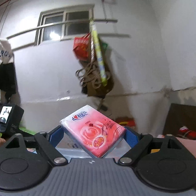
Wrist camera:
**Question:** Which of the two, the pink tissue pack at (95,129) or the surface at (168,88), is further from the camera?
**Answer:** the surface at (168,88)

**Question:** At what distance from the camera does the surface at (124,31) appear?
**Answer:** approx. 116.1 centimetres

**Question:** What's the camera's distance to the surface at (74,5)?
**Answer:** approx. 115.6 centimetres

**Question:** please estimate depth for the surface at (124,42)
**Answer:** approx. 116.1 centimetres

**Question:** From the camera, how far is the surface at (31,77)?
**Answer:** approx. 113.1 centimetres

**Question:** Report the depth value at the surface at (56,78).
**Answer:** approx. 114.1 centimetres

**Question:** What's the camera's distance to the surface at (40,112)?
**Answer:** approx. 113.4 centimetres

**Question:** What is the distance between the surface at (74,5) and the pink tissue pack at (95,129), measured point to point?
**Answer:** approx. 171.5 centimetres

